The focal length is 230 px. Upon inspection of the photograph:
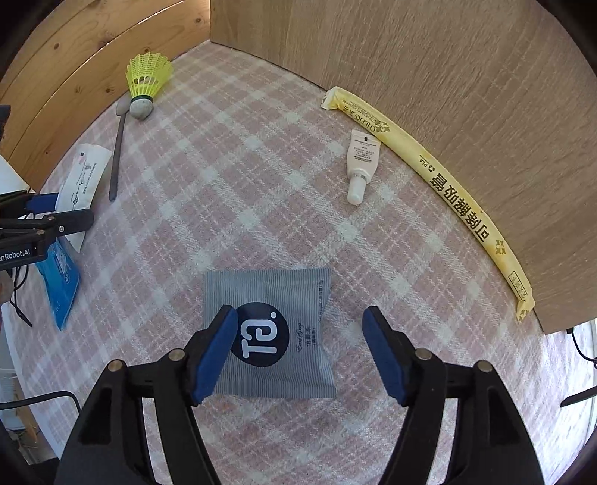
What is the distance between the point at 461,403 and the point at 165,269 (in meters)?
0.183

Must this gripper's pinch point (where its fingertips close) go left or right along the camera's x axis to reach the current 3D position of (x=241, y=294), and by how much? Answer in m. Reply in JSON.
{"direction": "left", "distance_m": 0.036}

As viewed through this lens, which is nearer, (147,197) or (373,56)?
(373,56)

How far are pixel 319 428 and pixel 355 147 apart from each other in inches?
7.76

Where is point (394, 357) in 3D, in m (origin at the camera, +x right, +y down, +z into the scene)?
(0.035, 0.041, 0.072)

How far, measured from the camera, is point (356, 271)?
0.139 m

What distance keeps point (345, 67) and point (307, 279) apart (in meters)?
0.171

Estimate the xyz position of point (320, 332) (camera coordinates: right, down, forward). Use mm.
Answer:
(13, 50, 130)

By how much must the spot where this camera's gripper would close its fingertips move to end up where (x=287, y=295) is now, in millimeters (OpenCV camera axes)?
(-8, -8, 7)

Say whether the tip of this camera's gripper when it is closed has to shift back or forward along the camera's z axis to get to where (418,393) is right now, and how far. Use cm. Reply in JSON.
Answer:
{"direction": "back", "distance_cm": 7.5}

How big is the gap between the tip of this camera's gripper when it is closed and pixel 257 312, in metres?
0.026

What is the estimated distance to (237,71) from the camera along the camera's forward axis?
19.8 centimetres

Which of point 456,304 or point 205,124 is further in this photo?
point 205,124

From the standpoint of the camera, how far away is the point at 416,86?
11.3cm

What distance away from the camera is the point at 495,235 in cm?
13.0

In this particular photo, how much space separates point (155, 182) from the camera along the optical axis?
16.1cm

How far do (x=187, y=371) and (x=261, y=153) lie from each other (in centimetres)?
15.2

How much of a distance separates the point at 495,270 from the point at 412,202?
0.096m

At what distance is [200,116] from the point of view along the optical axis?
17.9 cm

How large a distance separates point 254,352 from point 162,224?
0.373 ft

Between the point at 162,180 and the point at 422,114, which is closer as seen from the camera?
the point at 422,114

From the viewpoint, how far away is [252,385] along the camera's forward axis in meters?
0.121

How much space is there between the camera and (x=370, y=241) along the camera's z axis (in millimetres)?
144

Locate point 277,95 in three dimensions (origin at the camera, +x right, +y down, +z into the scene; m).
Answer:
(-0.021, -0.144, 0.182)

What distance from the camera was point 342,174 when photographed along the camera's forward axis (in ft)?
0.513
